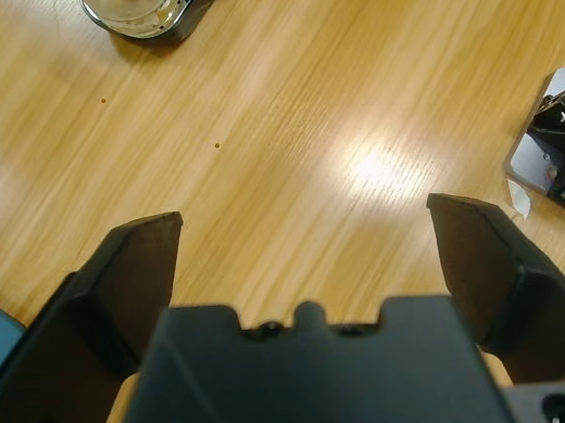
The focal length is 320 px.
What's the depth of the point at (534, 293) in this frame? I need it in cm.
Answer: ~7.0 cm
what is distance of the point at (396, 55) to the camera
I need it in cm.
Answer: ~28.7 cm
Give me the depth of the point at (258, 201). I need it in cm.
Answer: ~26.9 cm
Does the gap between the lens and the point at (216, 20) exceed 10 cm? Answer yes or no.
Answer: Yes
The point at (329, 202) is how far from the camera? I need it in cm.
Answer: ~27.0 cm
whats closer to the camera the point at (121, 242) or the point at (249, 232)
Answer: The point at (121, 242)
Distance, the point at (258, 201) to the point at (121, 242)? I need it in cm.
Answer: ~18.3 cm
